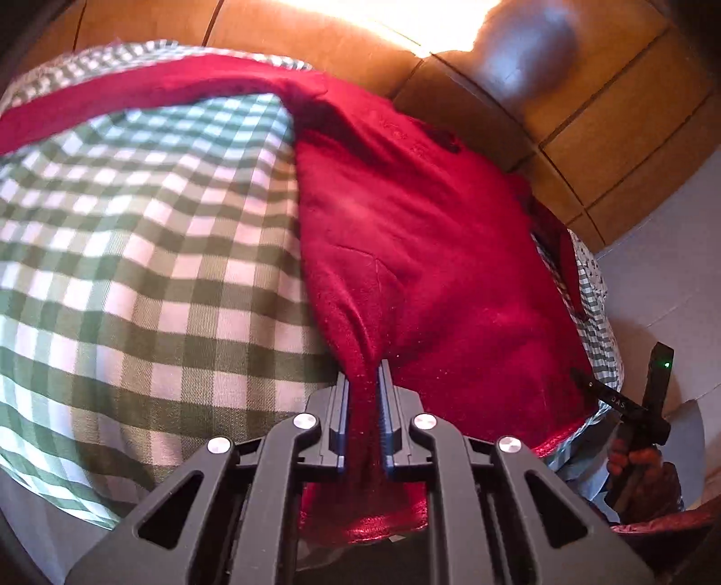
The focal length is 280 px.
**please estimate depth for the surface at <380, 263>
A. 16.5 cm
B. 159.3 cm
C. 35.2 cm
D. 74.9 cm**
A.

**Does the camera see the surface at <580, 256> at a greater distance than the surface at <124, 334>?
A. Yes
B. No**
A.

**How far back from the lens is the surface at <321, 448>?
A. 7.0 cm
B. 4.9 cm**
A.

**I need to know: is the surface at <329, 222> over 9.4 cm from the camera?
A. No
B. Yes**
B.

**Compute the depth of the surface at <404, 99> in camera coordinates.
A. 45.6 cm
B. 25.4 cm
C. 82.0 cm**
A.

